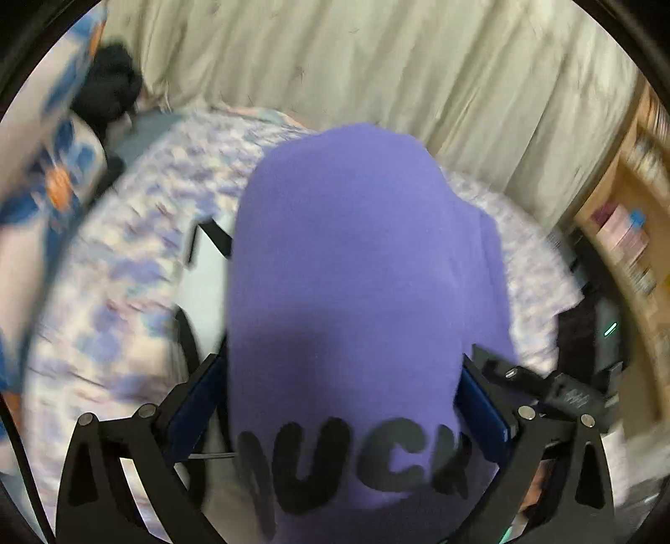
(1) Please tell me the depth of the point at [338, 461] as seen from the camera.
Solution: 6.7 centimetres.
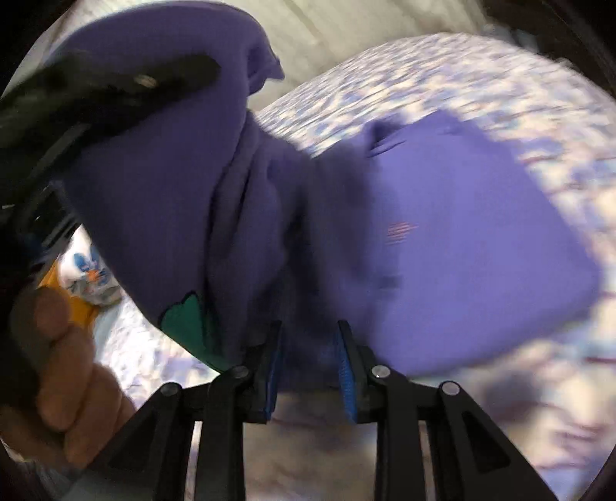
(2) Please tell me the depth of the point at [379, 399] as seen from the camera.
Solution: 6.8 centimetres.
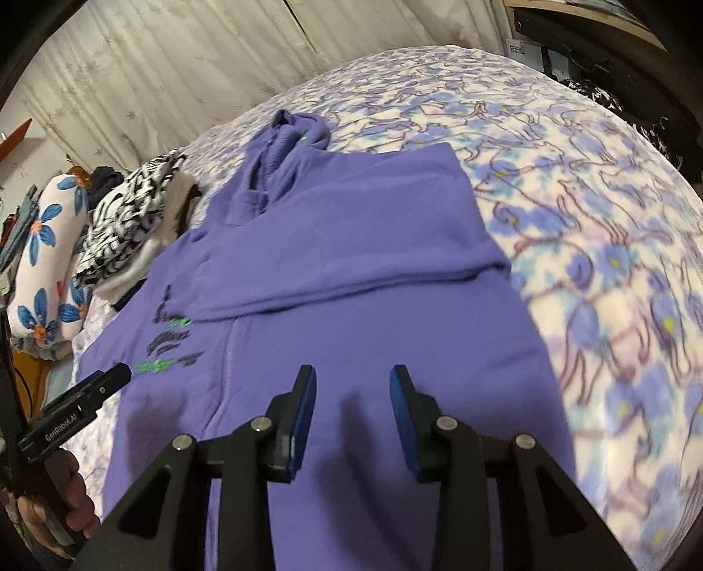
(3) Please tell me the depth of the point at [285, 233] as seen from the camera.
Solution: 28.8 centimetres.
